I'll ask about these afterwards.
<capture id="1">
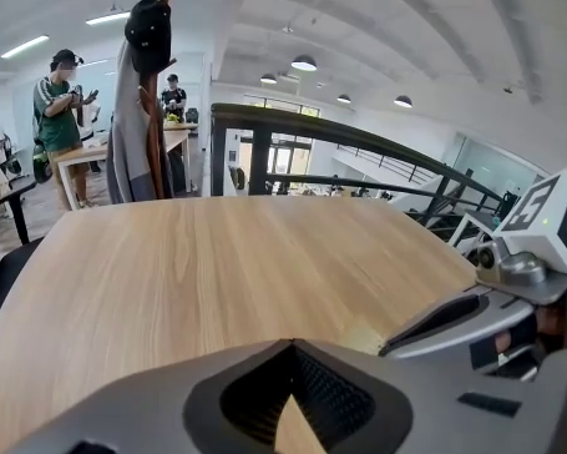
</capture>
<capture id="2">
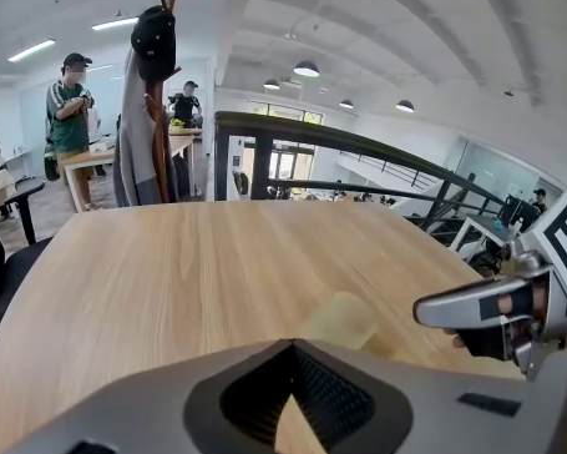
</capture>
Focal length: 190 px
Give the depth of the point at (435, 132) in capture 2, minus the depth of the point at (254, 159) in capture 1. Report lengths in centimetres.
370.6 centimetres
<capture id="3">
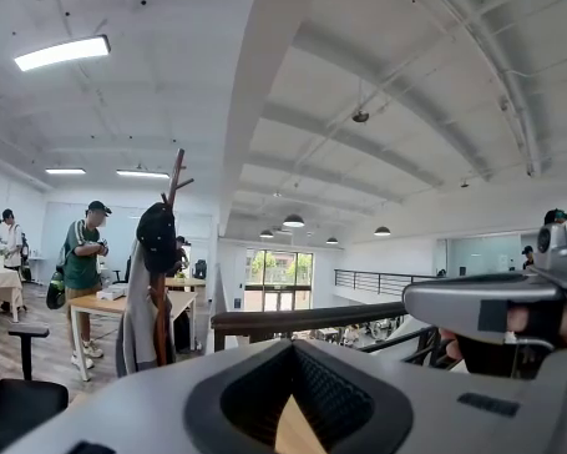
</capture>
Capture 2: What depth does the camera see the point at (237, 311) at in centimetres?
25.7 centimetres
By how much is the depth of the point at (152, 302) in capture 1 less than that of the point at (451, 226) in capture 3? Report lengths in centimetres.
416.0 centimetres
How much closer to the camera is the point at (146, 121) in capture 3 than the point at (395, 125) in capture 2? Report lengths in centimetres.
228.0 centimetres
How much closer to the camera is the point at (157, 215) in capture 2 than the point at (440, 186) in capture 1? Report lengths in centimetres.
69.8 centimetres
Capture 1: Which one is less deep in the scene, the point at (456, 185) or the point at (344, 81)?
the point at (456, 185)
